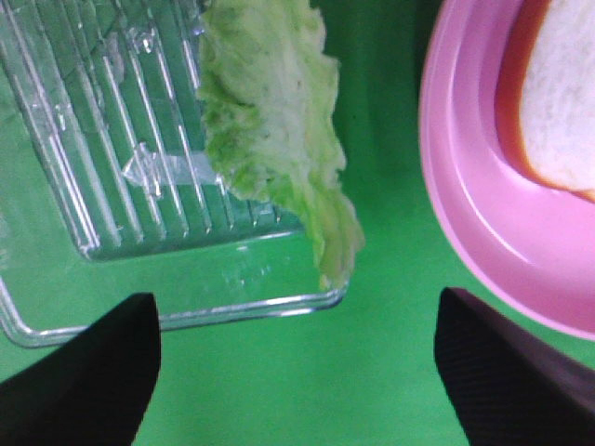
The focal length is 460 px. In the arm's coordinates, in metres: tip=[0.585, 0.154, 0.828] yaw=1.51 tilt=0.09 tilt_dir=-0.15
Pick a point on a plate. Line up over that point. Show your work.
Plate: at (523, 234)
Going straight down, the gripper lands at: (294, 191)
Error right in the picture ≈ 0.098 m
Error up in the picture ≈ -0.014 m
Picture right, in the arm's axes = (cos(yaw), sin(yaw)) = (cos(1.51), sin(1.51)) = (0.061, 0.998)
Picture up, in the arm's axes = (-sin(yaw), cos(yaw)) = (-0.998, 0.061)
Move = error right × picture right + error up × picture up = 0.098 × (0.061, 0.998) + (-0.014) × (-0.998, 0.061) = (0.020, 0.097) m
Goal = tip + move = (0.585, 0.154) + (0.020, 0.097) = (0.605, 0.251) m
Distance to move = √(0.020² + 0.097²) = 0.099 m
Already lined up (within 0.02 m)? 0.099 ≥ 0.02, so no
